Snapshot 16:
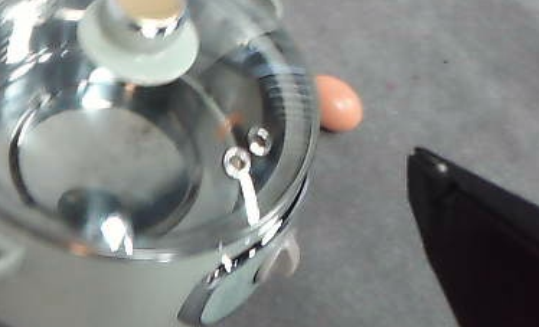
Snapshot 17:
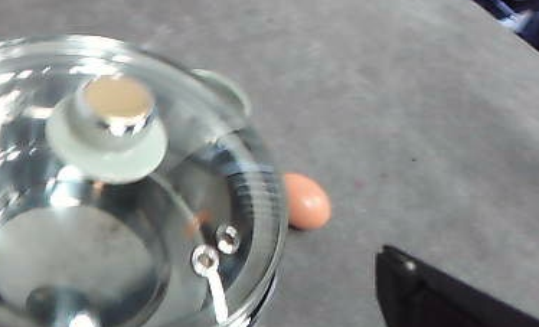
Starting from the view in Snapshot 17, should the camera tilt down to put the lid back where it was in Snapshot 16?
yes
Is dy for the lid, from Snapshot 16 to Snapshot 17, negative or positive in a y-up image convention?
negative
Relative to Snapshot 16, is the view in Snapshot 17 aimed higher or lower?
higher
